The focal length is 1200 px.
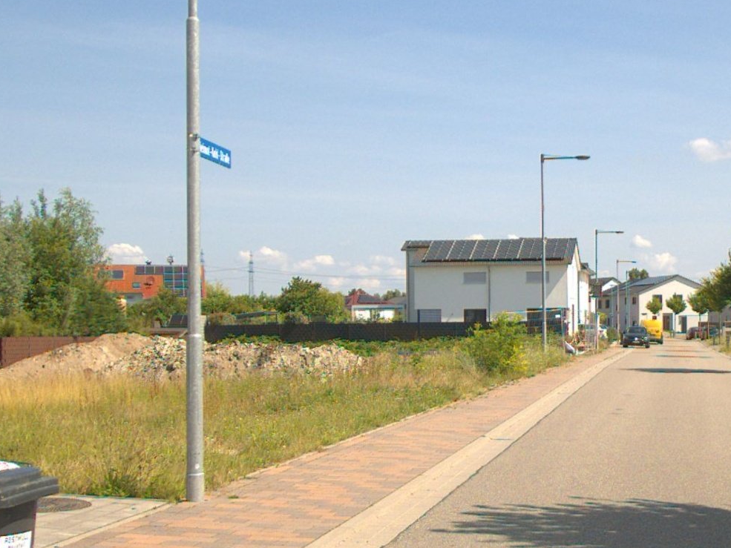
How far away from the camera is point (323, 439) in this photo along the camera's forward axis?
14730 mm

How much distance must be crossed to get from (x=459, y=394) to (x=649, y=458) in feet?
32.9

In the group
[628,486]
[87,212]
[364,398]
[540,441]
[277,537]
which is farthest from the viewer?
[87,212]

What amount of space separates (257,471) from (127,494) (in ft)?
6.65

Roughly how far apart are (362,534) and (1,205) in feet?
195

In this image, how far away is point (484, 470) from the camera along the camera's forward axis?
40.7ft

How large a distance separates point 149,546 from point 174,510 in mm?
1566

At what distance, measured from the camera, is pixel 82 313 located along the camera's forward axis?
70560 mm

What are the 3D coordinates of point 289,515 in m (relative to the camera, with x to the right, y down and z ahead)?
(-0.60, 1.81, 9.53)

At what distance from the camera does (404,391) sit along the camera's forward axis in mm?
23985

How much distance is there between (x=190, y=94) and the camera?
1013 cm

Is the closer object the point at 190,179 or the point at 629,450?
the point at 190,179

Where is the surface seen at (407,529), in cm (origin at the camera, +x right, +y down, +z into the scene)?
(32, 184, 901)

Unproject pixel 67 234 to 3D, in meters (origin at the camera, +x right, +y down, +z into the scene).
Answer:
(-17.93, -2.21, 75.49)

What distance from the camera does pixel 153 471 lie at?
10467mm

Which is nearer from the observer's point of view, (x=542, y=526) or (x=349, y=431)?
(x=542, y=526)

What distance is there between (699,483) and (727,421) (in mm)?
7318

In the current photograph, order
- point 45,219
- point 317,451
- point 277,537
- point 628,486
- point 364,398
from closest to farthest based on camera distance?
point 277,537, point 628,486, point 317,451, point 364,398, point 45,219

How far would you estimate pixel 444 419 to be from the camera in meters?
18.4

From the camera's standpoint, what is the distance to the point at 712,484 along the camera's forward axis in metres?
11.3

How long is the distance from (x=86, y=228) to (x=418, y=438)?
212 feet

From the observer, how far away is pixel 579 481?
1148cm

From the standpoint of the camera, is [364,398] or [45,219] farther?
[45,219]
